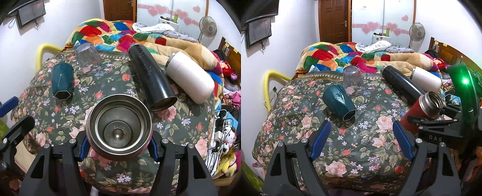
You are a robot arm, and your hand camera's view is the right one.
Side to side, the width of the teal faceted cup at (x=339, y=102) is about 6.2 cm.
The longest measurement of the teal faceted cup at (x=339, y=102) is around 10.4 cm.
The distance between the lens and the colourful blanket at (x=346, y=56) is 80.0 cm.
Of the red cup at (x=421, y=111) and the teal faceted cup at (x=339, y=102), the camera is farther from the teal faceted cup.
